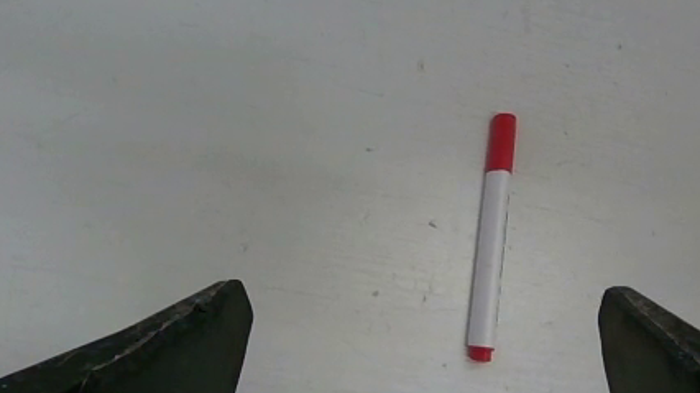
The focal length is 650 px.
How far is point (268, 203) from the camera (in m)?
0.301
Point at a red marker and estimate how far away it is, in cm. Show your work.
Location: (501, 129)
Endpoints: (478, 361), (504, 114)
Apparent span = √((504 − 478)² + (361 − 114)²) = 248 px
Physical span ≈ 12.3 cm
Depth = focal length × physical span / apparent span = 650 × 12.3 / 248 = 32.2 cm
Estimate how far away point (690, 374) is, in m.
0.095
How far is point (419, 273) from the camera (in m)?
0.311
